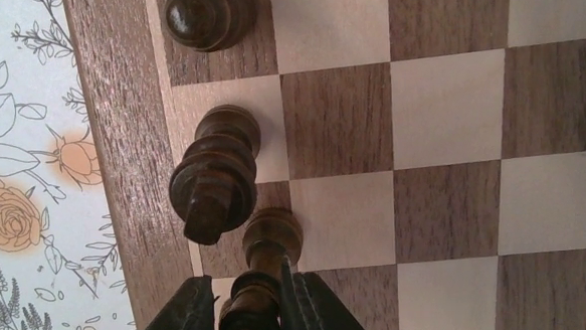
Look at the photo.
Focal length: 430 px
Euclidean distance to the dark pawn @ column 208, row 11 from fingertips = 6.1 centimeters
